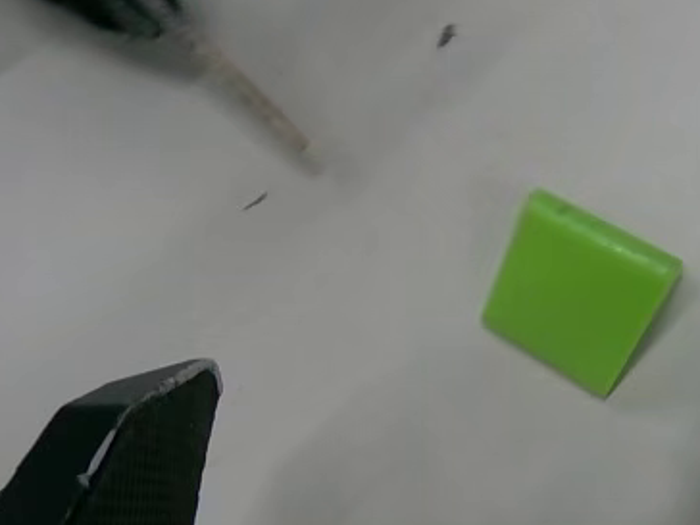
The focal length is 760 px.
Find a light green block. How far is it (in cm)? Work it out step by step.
Pixel: (579, 291)
Opposite edges: (505, 258), (645, 331)
Span in pixels = √((645 - 505)² + (331 - 258)²) = 158 px
Real span ≈ 2.7 cm
Distance = focal length · real span / span in pixels = 760 · 2.7 / 158 = 13.0 cm
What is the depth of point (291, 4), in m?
0.180
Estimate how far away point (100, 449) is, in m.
0.067
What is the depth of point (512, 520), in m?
0.129
